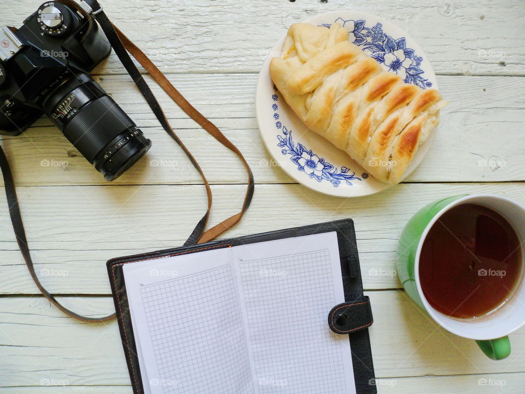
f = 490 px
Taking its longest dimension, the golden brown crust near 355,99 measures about 17 cm.
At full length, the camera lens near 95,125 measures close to 10 cm.
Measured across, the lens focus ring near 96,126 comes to 6 cm.
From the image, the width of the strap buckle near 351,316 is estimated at 3 cm.
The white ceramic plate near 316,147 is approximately 19 cm in width.
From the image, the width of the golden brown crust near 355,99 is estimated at 9 cm.
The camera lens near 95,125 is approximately 6 cm in width.
